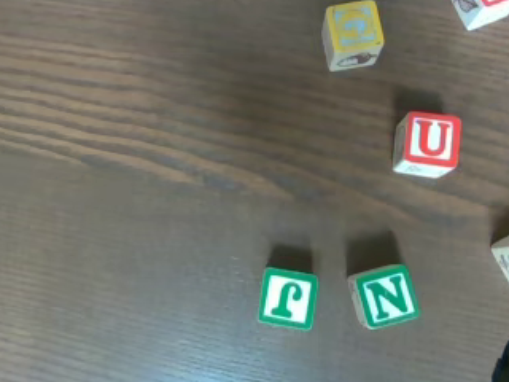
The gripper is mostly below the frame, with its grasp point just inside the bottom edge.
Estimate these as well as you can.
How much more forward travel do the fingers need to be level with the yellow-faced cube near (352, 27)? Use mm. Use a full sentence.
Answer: Looking down the gripper's axis, the fingertips are behind the yellow-faced cube near (352, 27) by 251 millimetres.
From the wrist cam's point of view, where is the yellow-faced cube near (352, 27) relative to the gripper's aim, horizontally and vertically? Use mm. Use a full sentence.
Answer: Lining the jaws up with the yellow-faced cube near (352, 27) requires a translation of 69 millimetres right and 21 millimetres up.
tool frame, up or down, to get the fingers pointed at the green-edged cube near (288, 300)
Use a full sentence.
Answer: To aim directly at the green-edged cube near (288, 300), the end effector must shift, in its own frame, down.
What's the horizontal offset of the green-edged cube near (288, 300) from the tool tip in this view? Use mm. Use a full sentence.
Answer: The horizontal offset in the image from the tool tip to the green-edged cube near (288, 300) is 29 millimetres right.
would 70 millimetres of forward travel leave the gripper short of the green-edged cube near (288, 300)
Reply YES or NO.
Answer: YES
